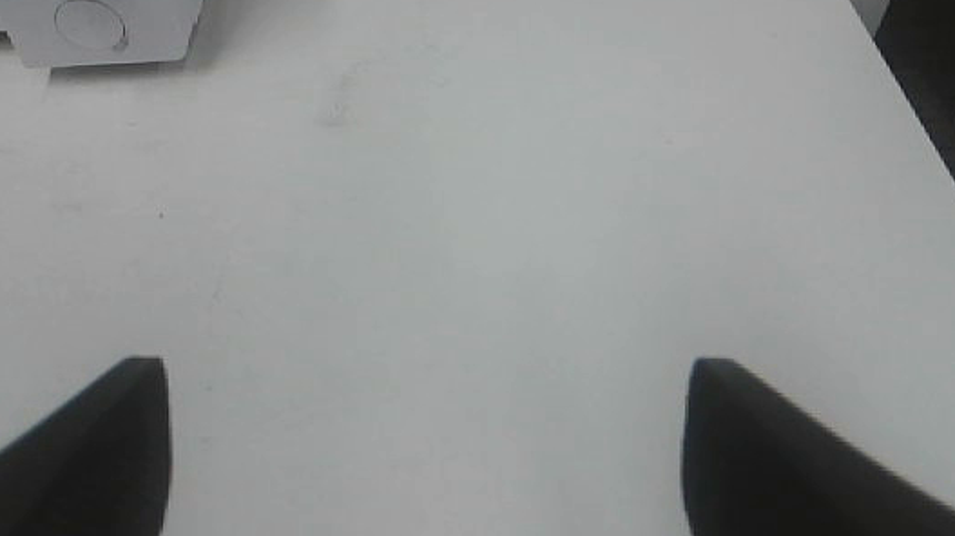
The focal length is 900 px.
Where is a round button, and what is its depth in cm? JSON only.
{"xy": [89, 24], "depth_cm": 49.7}
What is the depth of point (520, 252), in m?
0.436
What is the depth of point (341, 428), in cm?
38.0
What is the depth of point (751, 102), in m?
0.501
